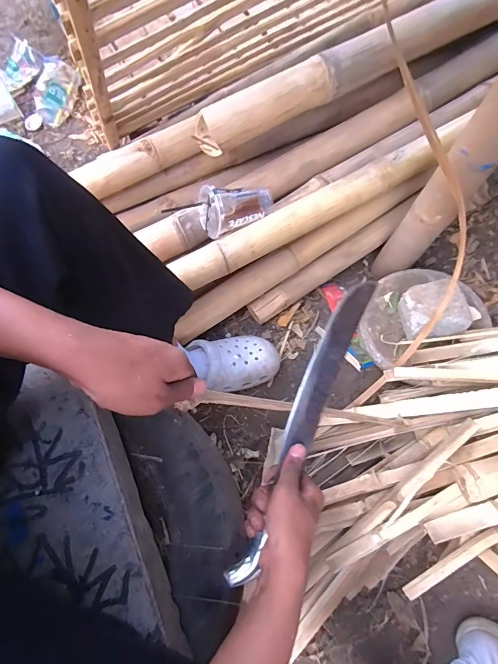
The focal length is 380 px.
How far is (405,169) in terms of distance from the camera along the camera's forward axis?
78.0cm

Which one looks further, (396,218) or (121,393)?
(396,218)

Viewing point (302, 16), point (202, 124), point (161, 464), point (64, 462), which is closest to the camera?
point (64, 462)

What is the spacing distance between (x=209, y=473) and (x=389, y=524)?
0.324 meters

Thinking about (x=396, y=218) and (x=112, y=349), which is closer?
(x=112, y=349)

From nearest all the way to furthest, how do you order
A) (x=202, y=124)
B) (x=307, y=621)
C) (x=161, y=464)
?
(x=161, y=464) < (x=307, y=621) < (x=202, y=124)

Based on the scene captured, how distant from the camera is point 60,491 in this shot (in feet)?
1.495

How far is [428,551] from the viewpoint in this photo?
668 millimetres

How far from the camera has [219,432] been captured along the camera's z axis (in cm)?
76.4

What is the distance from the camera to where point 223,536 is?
0.506 metres

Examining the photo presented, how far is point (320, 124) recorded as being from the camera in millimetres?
885

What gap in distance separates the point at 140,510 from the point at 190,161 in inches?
26.02

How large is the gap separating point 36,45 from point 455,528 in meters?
1.595

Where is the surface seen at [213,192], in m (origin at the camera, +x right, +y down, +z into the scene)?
(-0.064, -0.234, 0.680)

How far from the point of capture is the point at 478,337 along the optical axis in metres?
0.750

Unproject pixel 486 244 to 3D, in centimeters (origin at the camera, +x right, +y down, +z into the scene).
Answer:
(53.6, -19.1, 91.4)

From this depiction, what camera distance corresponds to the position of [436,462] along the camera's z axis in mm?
632

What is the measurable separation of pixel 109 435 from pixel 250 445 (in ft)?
1.061

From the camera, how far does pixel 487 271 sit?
88.5 centimetres

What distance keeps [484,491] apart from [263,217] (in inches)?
22.95

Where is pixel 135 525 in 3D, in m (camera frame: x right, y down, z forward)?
(-0.142, 0.241, 0.450)

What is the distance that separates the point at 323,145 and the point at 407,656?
3.082 feet

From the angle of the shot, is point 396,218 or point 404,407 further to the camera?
point 396,218
